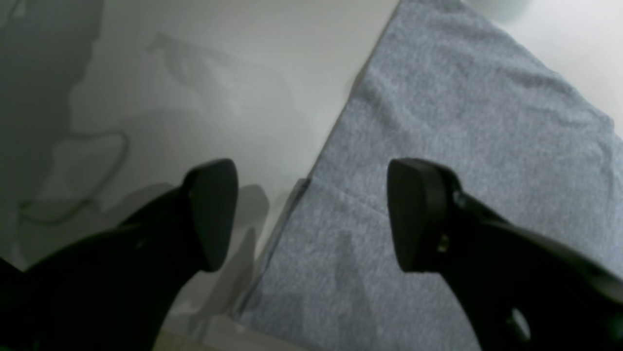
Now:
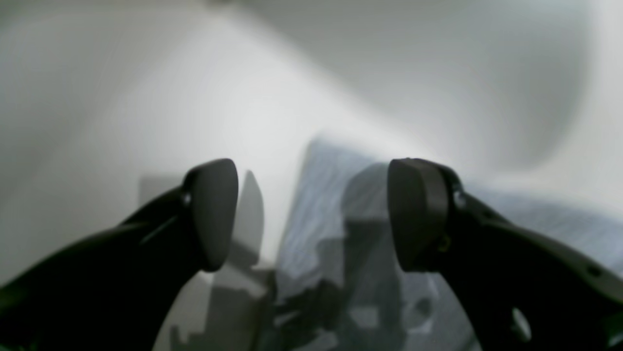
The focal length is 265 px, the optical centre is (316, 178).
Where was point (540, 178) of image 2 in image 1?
[517, 32]
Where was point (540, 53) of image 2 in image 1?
out of view
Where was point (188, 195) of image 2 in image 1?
on the gripper
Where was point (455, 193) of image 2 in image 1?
on the gripper
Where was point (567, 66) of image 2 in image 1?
out of view
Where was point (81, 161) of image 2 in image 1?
out of view
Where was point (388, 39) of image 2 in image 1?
out of view
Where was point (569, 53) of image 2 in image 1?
out of view
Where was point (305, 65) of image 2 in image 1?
out of view
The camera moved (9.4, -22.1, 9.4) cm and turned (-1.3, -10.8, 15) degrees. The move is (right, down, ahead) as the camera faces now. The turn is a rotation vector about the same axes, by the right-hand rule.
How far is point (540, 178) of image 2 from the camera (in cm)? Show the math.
Same point in image 1: (517, 32)
Lens distortion: small
With the camera's turn undone = (517, 32) rotated by (1.3, 10.8, -15) degrees = (555, -65)
Shift in y = -65 - 178 = -243 px
Pixels from centre = -65 - 178 = -243 px
Depth = (focal length * move down - pixels from centre * move ahead) / shift = (265 * (-22.1) - (-243) * 9.4) / (-243) = (-5856.5 - (-2284.2)) / (-243) = -3572.3 / (-243) = 14.7 cm
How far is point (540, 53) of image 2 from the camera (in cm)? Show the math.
Same point in image 1: out of view, so can't triangulate
Depth: about 14.5 cm
